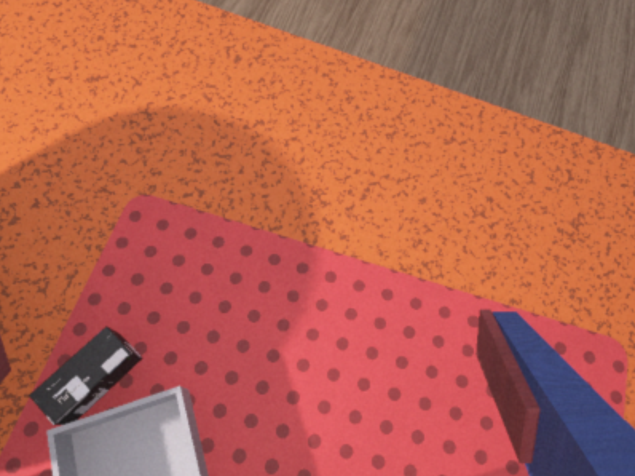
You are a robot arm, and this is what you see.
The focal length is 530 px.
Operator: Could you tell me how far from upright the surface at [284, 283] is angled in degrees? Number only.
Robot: 90
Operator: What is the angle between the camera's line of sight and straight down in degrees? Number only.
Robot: 20
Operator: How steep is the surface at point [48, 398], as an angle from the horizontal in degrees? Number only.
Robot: 0
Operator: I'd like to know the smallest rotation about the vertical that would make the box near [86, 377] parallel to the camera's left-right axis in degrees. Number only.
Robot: 47
